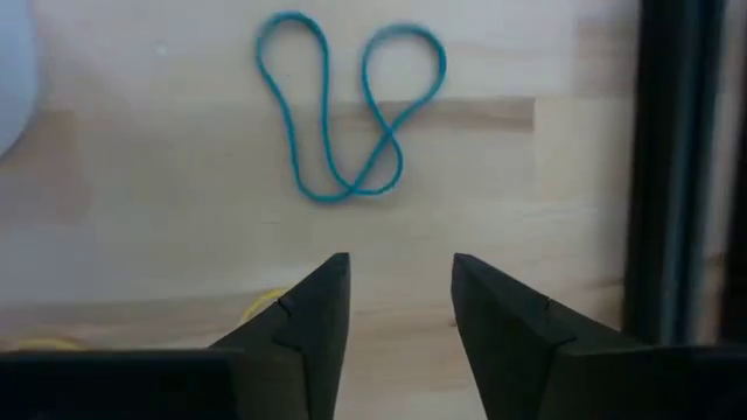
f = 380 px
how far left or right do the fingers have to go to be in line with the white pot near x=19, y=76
Measured left/right from the fingertips, the white pot near x=19, y=76 sits 13.7cm to the left.

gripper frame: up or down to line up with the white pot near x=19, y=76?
To aim directly at the white pot near x=19, y=76, the end effector must shift, in its own frame, up.

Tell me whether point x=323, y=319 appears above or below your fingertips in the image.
Point x=323, y=319 appears below the fingertips in the image.

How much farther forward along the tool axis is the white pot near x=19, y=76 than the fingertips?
The forward offset of the white pot near x=19, y=76 from the gripper's fingertips along the approach axis is 4.7cm.

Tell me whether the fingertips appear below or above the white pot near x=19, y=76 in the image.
The fingertips appear below the white pot near x=19, y=76 in the image.

